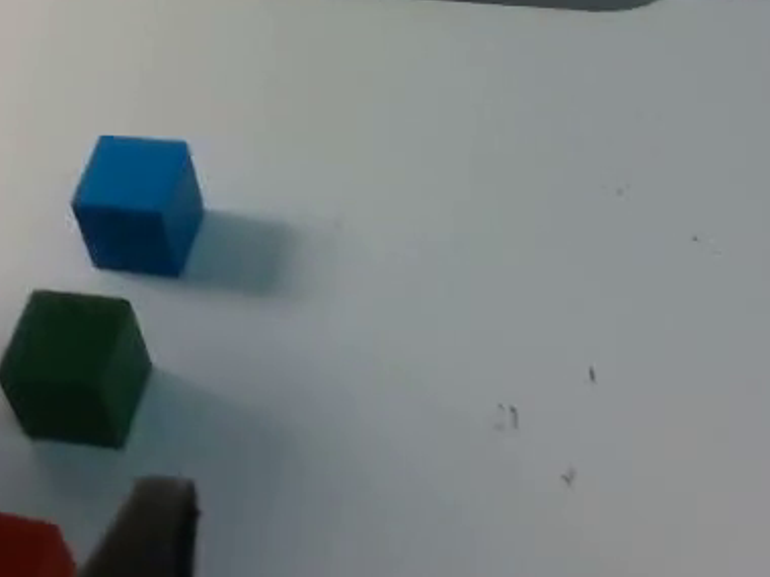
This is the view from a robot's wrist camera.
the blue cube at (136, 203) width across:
7.2 cm
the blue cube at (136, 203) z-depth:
62.2 cm
